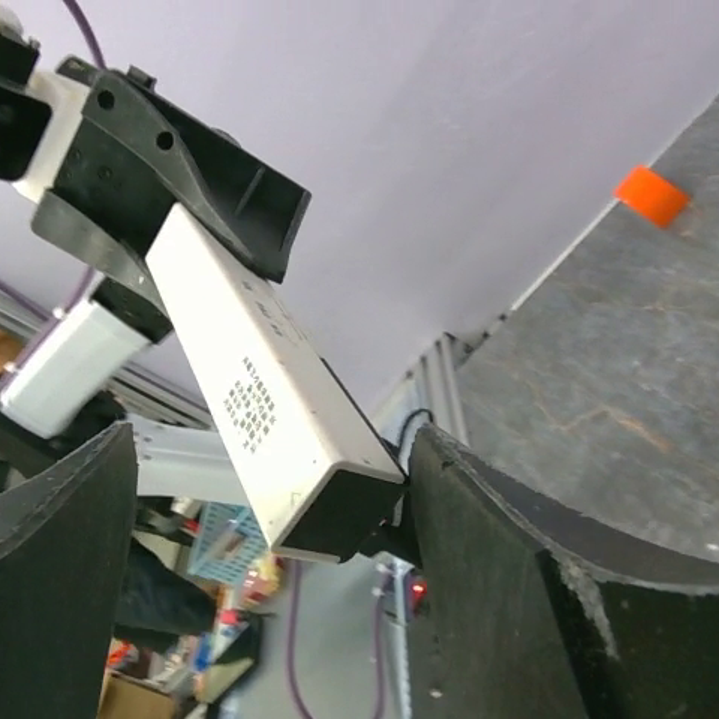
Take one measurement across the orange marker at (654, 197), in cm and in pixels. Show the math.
True span ≈ 5.3 cm
Edges: (625, 178), (678, 214)
Span in the image = √((678 − 625)² + (214 − 178)²) = 64 px
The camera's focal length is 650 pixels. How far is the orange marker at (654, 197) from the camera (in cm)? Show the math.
Depth = focal length × true span ÷ span in the image = 650 × 5.3 ÷ 64 = 53.8 cm
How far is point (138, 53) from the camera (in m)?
0.68
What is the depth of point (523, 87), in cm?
66.1
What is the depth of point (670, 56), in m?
0.63
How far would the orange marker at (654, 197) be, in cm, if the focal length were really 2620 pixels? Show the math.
Depth = focal length × true span ÷ span in the image = 2620 × 5.3 ÷ 64 = 217.0 cm
